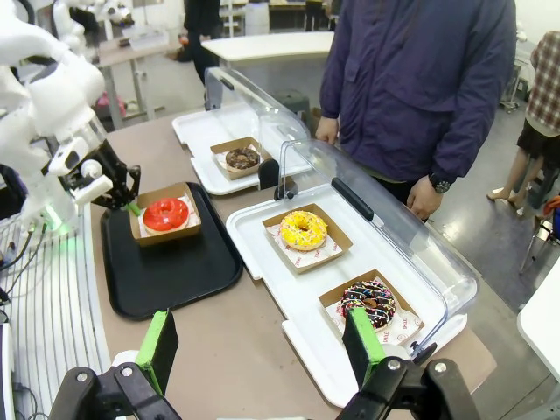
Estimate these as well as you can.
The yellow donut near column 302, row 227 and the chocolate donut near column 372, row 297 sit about 8 inches from each other.
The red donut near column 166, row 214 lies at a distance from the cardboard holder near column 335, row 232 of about 13 inches.
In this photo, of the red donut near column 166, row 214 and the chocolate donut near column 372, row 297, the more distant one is the red donut.
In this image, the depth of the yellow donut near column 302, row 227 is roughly 25 inches.
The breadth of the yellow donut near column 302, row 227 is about 4 inches.
